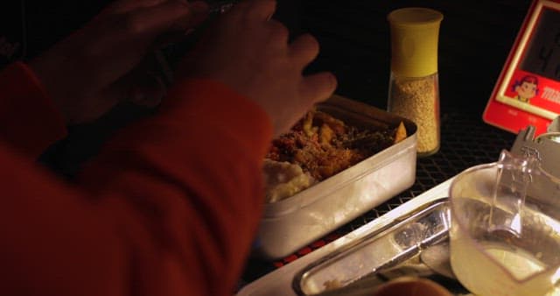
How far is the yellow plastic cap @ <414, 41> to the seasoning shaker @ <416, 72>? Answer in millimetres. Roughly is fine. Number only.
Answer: 30
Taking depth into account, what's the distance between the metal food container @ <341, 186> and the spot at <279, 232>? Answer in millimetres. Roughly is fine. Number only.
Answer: 61
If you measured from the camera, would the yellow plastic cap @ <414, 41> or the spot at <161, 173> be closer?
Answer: spot at <161, 173>
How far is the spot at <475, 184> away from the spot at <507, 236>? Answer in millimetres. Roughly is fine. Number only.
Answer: 44
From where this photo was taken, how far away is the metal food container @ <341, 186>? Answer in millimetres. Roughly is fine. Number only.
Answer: 682
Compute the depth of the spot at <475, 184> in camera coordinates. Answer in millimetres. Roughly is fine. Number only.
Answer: 682
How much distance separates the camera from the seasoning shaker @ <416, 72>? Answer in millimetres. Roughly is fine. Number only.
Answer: 763
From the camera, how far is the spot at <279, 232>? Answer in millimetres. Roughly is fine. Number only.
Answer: 657
